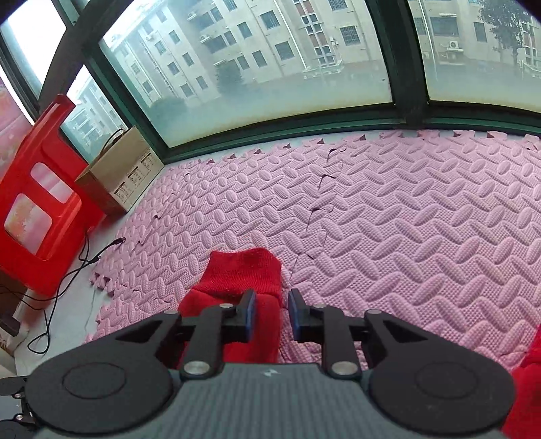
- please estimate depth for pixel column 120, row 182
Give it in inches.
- 19.8 in.
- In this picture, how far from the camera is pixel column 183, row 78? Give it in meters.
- 0.428 m.
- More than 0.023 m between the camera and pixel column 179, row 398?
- Yes.
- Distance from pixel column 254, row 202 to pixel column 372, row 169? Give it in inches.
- 5.8 in.
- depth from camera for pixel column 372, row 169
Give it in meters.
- 0.265 m.
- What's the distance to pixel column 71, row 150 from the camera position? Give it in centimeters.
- 49.4 cm.
